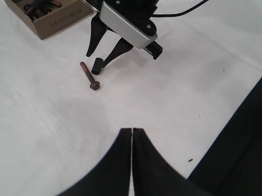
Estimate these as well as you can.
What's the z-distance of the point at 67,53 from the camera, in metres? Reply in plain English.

From where the picture was taken, the point at 67,53 is about 0.441 m away.

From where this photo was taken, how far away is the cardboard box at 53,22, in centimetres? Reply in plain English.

The depth of the cardboard box at 53,22 is 43.9 cm.

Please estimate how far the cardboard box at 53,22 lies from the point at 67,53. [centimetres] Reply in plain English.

A straight line from the cardboard box at 53,22 to the point at 67,53 would be 7.0 cm long.

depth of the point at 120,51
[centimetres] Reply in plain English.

In camera coordinates, the point at 120,51 has a depth of 31.4 cm.

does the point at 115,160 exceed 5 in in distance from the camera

No

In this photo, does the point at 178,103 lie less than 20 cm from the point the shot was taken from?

No

